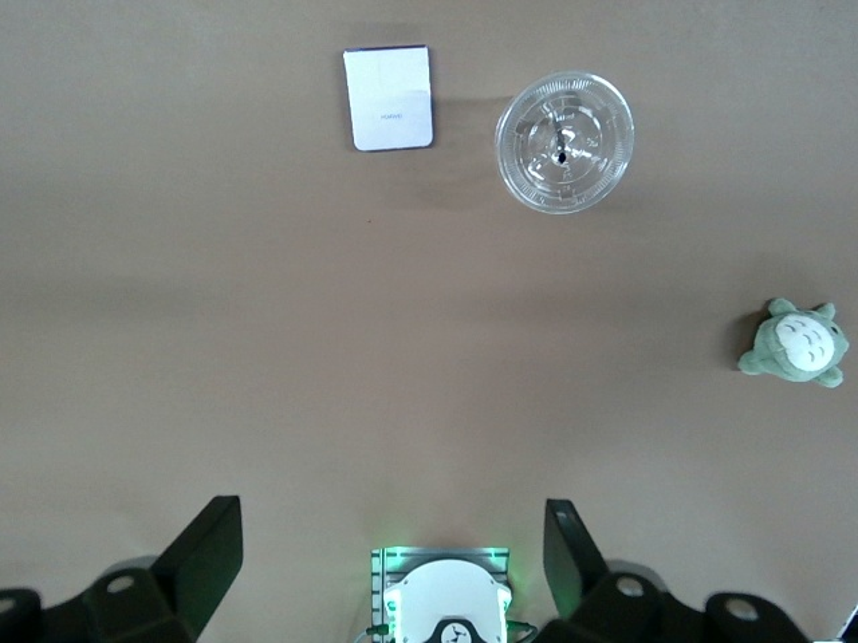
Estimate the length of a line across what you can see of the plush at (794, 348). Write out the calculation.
Actual span ≈ 7.8 cm
Edges: (789, 379), (801, 309)
Apparent span = √((801 - 789)² + (379 - 309)²) = 71 px
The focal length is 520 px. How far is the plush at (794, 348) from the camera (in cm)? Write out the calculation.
Distance = focal length × actual span / apparent span = 520 × 7.8 / 71 = 57.1 cm
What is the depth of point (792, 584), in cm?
79.7
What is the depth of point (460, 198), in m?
0.524
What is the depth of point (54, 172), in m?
0.497
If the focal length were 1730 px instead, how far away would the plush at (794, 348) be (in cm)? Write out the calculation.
Distance = focal length × actual span / apparent span = 1730 × 7.8 / 71 = 190.1 cm
